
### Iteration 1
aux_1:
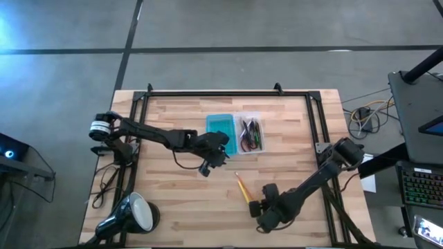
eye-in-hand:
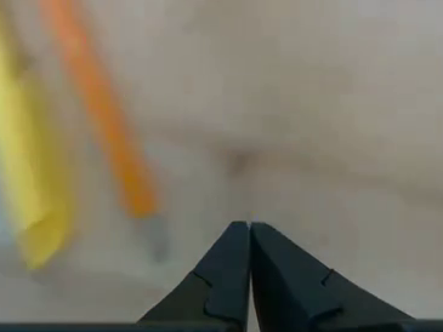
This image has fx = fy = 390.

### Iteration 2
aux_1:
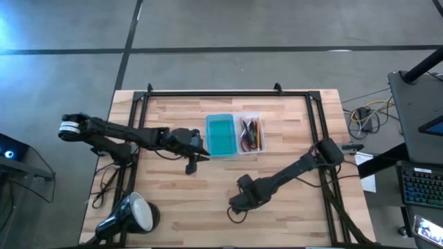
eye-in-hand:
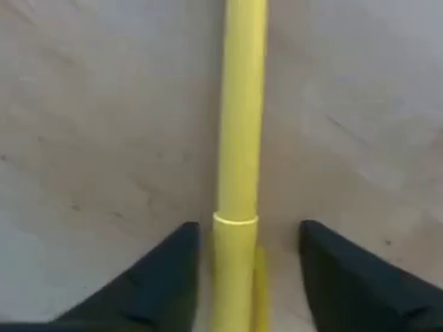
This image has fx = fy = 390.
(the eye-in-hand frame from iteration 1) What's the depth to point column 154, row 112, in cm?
11 cm

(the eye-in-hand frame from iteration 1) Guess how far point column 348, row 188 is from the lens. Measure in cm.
10 cm

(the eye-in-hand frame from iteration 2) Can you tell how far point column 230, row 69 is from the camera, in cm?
8 cm

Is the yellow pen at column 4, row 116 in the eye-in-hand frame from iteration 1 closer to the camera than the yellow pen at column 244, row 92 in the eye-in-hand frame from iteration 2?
nope

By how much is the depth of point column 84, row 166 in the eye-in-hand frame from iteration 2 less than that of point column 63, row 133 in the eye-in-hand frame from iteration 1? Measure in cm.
2 cm

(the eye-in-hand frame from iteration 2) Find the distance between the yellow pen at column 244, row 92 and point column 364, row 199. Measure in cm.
4 cm

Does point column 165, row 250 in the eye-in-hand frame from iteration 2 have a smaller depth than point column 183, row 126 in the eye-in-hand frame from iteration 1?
yep

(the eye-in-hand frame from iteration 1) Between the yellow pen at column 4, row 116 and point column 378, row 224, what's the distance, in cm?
11 cm

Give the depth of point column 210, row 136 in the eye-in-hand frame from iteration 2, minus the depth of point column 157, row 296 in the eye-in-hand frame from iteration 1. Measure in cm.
-3 cm

